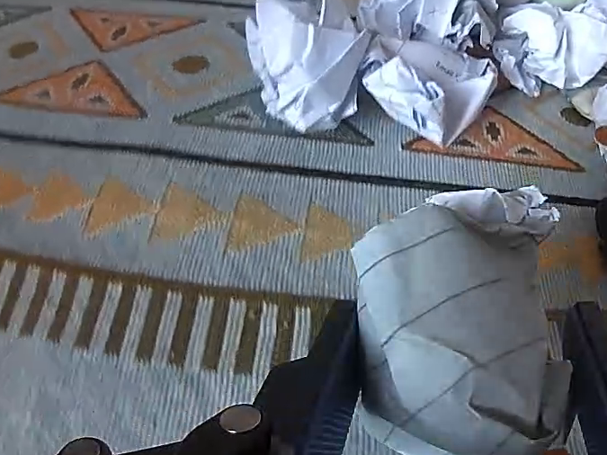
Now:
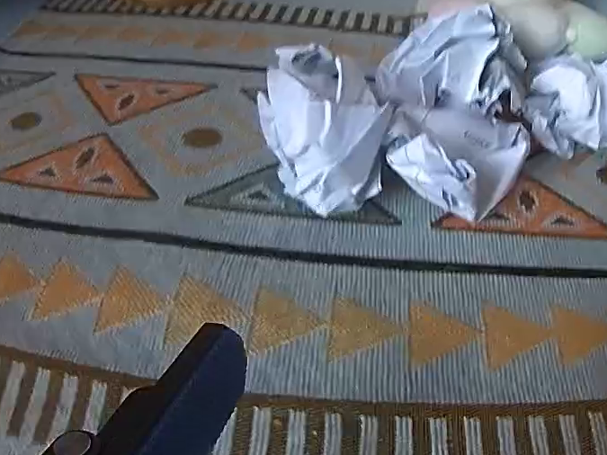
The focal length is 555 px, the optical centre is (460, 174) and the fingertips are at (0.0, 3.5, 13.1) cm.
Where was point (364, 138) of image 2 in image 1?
[343, 59]
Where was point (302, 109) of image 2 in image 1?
[287, 31]
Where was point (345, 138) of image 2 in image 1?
[325, 58]
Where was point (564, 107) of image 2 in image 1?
[532, 47]
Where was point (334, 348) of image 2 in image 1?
[307, 250]
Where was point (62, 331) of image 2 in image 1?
[53, 233]
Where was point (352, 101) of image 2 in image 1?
[334, 26]
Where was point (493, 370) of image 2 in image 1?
[455, 278]
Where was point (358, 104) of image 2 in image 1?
[338, 30]
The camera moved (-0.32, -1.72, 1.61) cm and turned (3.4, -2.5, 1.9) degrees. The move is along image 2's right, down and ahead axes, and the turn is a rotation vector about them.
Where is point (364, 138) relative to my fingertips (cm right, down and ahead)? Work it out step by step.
Match in image 1: (343, 59)
Lens distortion: small
Without the rotation = (343, 59) rotated by (-3.4, 2.5, -1.9) degrees = (366, 97)
Shift in y = 97 - 138 = -41 px
Pixels from centre = 97 - 174 = -77 px
Depth = (focal length × move down - pixels from centre × move ahead) / shift = (555 × (-1.72) - (-77) × 1.61) / (-41) = (-954.6 - (-123.97)) / (-41) = -830.63 / (-41) = 20.3 cm
Right of the camera = (x - centre x) × depth / focal length = (364 - 460) × 20.3 / 555 = -3.5 cm
Down from the camera = (y - centre y) × depth / focal length = (138 - 174) × 20.3 / 555 = -1.3 cm
Offset = (right, down, depth) - fingertips = (-3.5, -1.3, 20.3) - (0.0, 3.5, 13.1) = (-3.5, -4.8, 7.2) cm
Is that point where the fingertips would close? no
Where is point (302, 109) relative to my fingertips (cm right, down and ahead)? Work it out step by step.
Match in image 1: (287, 31)
Lens distortion: too large to triangulate
Depth by eye ≈ 18.7 cm
Right of the camera ≈ -5.5 cm
Down from the camera ≈ -2.3 cm
Offset = (right, down, depth) - fingertips = (-5.5, -2.3, 18.7) - (0.0, 3.5, 13.1) = (-5.5, -5.8, 5.6) cm
Is that point where the fingertips would close? no
